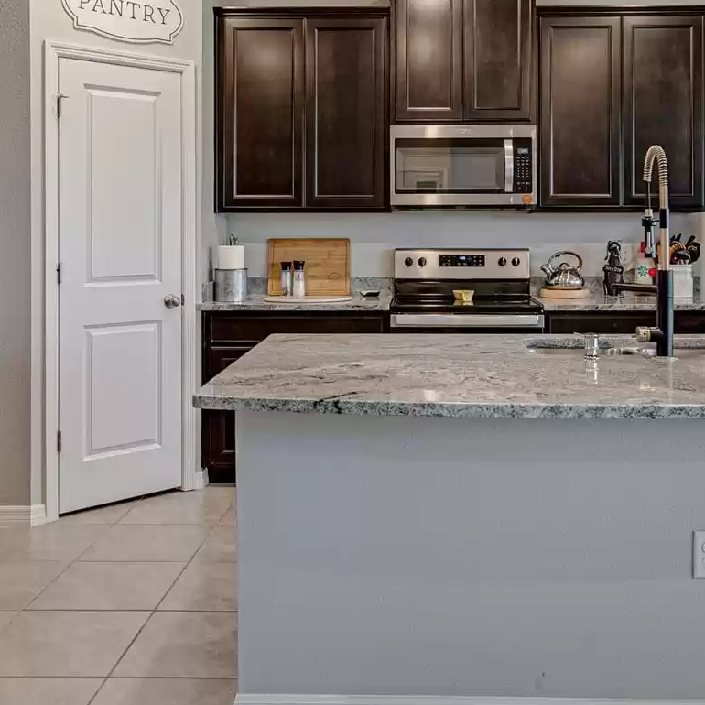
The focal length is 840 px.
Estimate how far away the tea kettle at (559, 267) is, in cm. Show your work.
Endpoints: (540, 269), (582, 269)
True size ≈ 22.1 cm
Apparent size = 582 - 540 = 42 px
Distance from the camera = focal length * true size / apparent size = 840 * 22.1 / 42 = 442.0 cm
